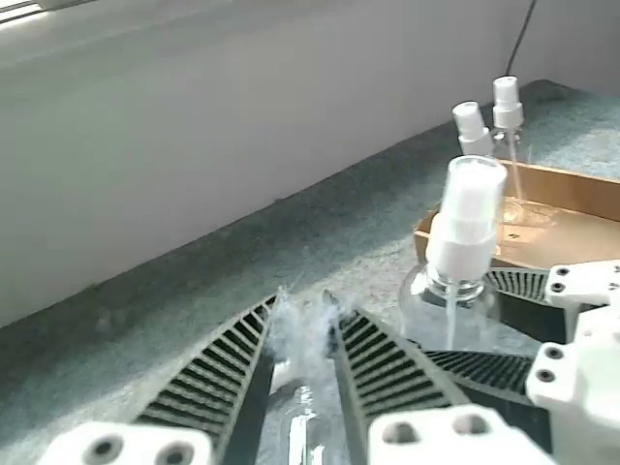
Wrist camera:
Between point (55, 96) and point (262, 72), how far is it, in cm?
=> about 21.0 centimetres
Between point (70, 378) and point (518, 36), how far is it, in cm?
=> about 74.4 centimetres
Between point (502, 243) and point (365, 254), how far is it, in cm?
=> about 13.3 centimetres
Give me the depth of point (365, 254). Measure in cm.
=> about 45.5 centimetres
